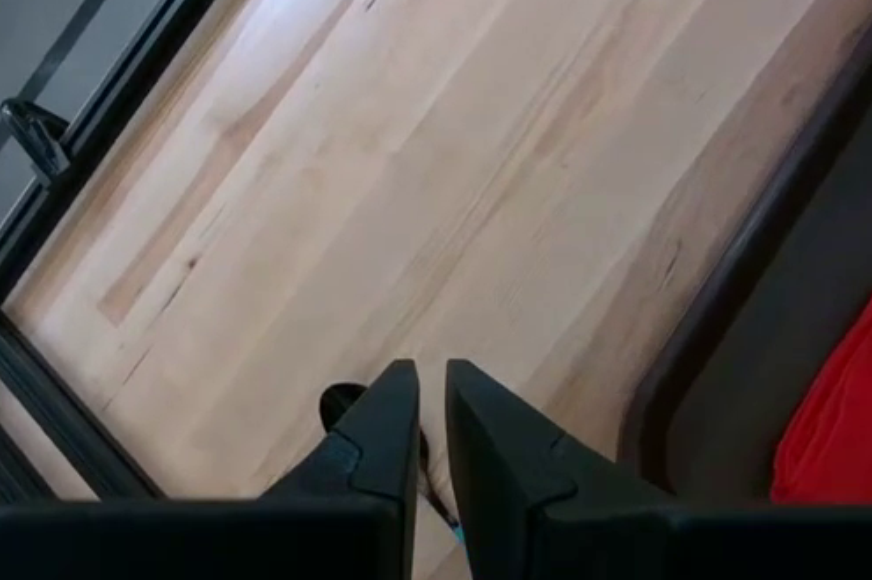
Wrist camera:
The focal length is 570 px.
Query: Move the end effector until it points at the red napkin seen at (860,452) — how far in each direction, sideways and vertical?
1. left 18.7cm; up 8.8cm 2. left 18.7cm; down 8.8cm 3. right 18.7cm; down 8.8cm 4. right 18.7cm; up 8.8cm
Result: 3.
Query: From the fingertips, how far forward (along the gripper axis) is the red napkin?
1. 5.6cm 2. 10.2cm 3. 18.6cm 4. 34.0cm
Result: 2.
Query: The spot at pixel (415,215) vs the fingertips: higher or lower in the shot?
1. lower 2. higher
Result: 2.
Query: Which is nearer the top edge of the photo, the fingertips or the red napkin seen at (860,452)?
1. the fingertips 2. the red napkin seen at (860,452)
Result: 1.
